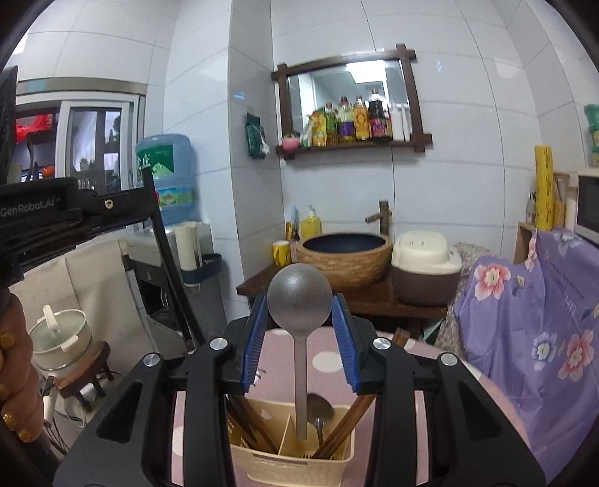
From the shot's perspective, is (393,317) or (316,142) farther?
(316,142)

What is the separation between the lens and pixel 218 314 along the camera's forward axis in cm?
103.6

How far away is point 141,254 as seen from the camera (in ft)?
2.598

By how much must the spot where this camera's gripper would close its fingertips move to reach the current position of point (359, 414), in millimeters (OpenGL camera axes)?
(53, -120, -31)

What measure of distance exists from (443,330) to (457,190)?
650 millimetres

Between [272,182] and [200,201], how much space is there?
37.9cm

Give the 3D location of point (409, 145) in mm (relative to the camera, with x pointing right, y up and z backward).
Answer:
(480, 425, -869)

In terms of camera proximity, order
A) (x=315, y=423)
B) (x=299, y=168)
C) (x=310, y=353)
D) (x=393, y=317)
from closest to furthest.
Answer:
(x=315, y=423)
(x=310, y=353)
(x=393, y=317)
(x=299, y=168)

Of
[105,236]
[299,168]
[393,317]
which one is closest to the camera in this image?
[393,317]

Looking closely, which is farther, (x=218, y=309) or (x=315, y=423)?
(x=218, y=309)

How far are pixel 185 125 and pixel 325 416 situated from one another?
1190 millimetres

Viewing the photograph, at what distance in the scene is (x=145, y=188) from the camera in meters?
0.117

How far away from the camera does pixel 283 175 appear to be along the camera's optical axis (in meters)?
1.213

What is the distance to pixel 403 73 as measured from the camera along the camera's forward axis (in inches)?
31.17

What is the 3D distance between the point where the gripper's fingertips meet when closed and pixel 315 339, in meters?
0.466

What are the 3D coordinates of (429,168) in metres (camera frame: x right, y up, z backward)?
(0.597, 0.340, -0.906)

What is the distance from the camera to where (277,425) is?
0.214m

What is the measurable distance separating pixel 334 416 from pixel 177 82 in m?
1.422

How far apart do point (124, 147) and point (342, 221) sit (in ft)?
3.888

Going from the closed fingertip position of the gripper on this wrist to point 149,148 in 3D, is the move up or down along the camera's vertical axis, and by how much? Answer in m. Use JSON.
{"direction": "up", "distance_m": 0.404}

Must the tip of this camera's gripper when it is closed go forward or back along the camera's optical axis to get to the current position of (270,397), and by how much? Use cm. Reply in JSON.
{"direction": "forward", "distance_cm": 23.8}

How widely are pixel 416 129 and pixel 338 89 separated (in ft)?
1.443

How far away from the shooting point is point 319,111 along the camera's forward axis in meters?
0.969

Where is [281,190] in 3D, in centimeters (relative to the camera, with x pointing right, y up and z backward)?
(-10.1, 27.6, -122.6)

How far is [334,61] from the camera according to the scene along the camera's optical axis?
88.8 centimetres

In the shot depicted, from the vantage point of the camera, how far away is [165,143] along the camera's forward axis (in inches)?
28.97
